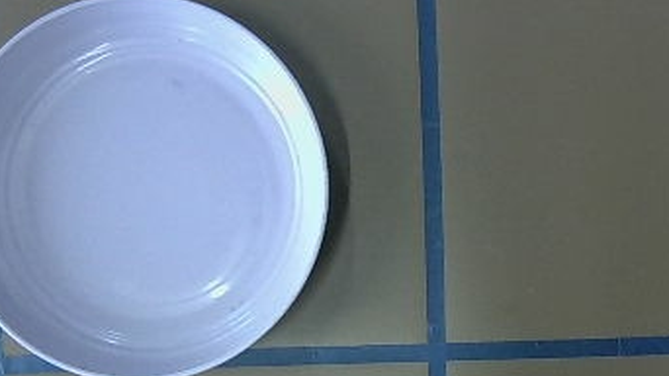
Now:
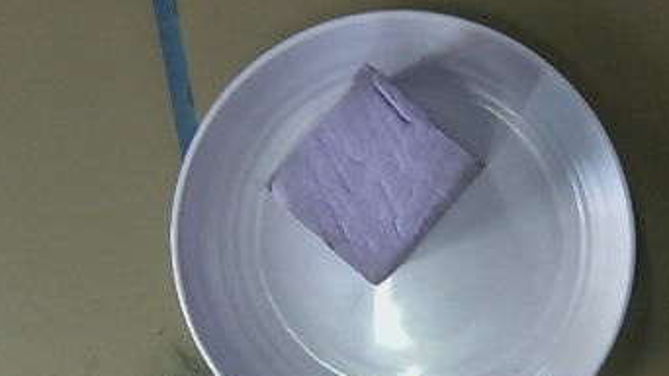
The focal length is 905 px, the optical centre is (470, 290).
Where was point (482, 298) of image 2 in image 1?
[211, 245]
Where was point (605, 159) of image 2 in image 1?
[312, 132]
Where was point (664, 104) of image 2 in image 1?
[373, 100]
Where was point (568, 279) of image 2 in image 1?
[282, 233]
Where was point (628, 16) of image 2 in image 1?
[351, 27]
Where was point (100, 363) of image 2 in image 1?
out of view
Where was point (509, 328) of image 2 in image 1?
[231, 272]
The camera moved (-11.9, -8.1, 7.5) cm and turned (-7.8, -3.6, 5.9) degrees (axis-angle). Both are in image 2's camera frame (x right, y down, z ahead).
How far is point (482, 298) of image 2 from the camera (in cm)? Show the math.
Match in image 1: (211, 245)
Lens distortion: small
With the camera's turn undone = (211, 245) rotated by (7.8, 3.6, -5.9) degrees = (259, 146)
Disparity in x = 259 - 482 = -223 px
Pixels from centre = 259 - 470 = -211 px
Depth = (focal length * move right - pixels from centre * move ahead) / disparity = (905 * (-11.9) - (-211) * 7.5) / (-223) = (-10769.5 - (-1582.5)) / (-223) = -9187 / (-223) = 41.2 cm
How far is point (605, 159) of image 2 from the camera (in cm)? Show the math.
Match in image 1: (312, 132)
Lens distortion: small
With the camera's turn undone = (312, 132) rotated by (7.8, 3.6, -5.9) degrees = (344, 18)
Disparity in x = 344 - 605 = -261 px
Pixels from centre = 344 - 470 = -126 px
Depth = (focal length * move right - pixels from centre * move ahead) / disparity = (905 * (-11.9) - (-126) * 7.5) / (-261) = (-10769.5 - (-945)) / (-261) = -9824.5 / (-261) = 37.6 cm
